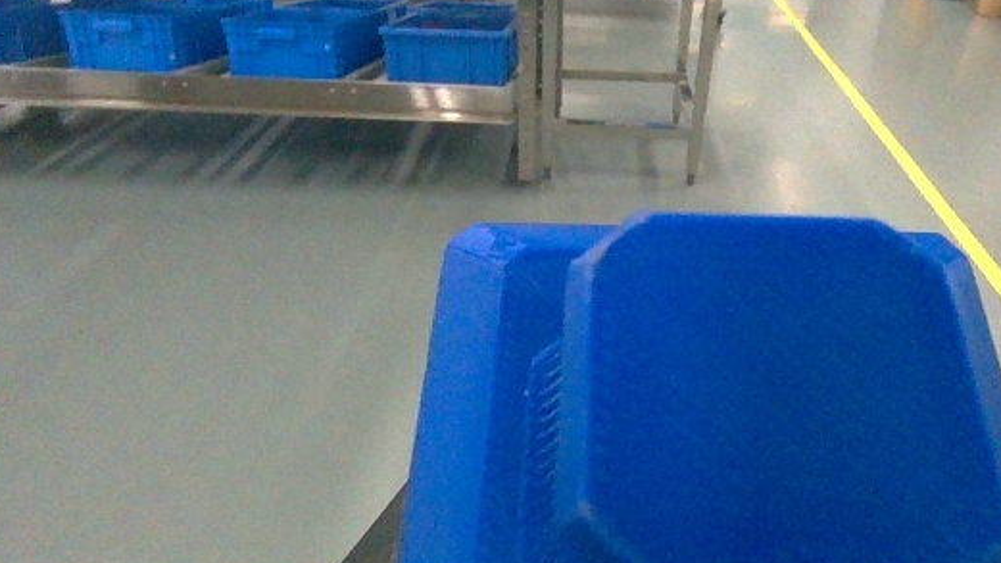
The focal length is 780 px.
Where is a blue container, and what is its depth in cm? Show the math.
Position in the image: (465, 50)
Edge pixels: (382, 39), (515, 45)
Size in pixels = √((515 − 382)² + (45 − 39)²) = 133 px
Actual size ≈ 36.0 cm
Distance = focal length × actual size / size in pixels = 780 × 36.0 / 133 = 211.1 cm
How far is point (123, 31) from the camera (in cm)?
217.0
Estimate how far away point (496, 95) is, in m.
2.155
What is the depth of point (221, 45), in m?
2.420
